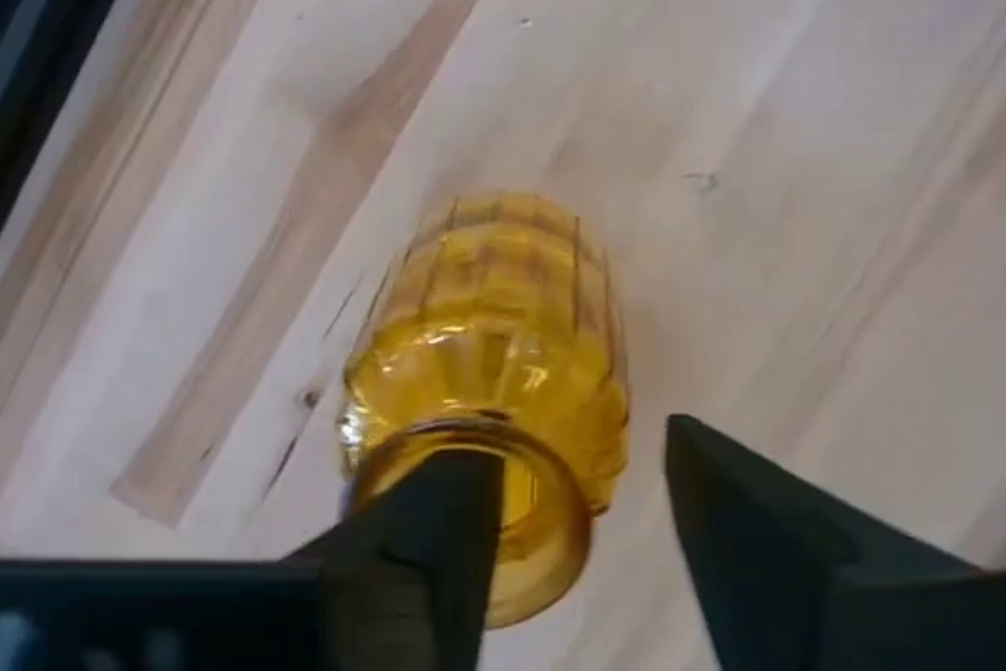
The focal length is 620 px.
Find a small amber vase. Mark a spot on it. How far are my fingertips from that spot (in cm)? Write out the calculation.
Where the fingertips would meet: at (595, 442), depth: about 11.0 cm
Small amber vase: at (485, 368), depth: about 9.9 cm
Forward = object depth - fingertip depth = 9.9 - 11.0 = -1.1 cm
Right of the fingertips: about -1.9 cm
Down from the fingertips: about -1.4 cm
Total distance = sqrt(forward^2 + right^2 + down^2) = sqrt((-1.1)^2 + (-1.9)^2 + (-1.4)^2) = 2.6 cm
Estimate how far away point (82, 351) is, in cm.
19.8
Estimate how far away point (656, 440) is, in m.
0.200
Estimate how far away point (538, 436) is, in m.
0.095
